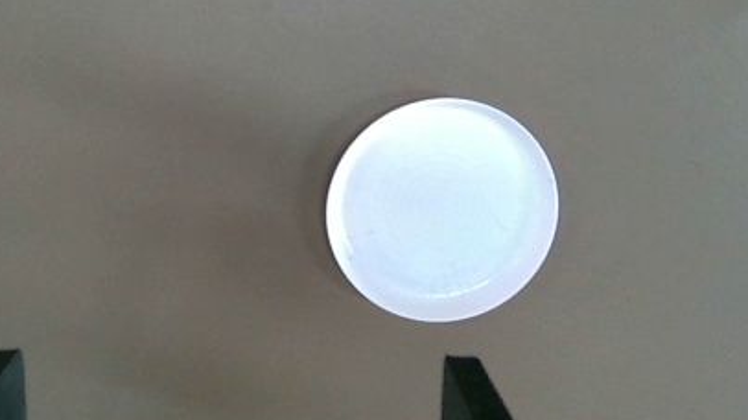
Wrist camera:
Set the gripper width for the white plate located at column 443, row 203: how wide is it? Report lengths in centimetres.
=> My estimate is 18.5 centimeters.
What's the distance from my viewpoint to the white plate located at column 443, row 203? Report lengths in centimetres.
=> The depth is 57.9 centimeters.
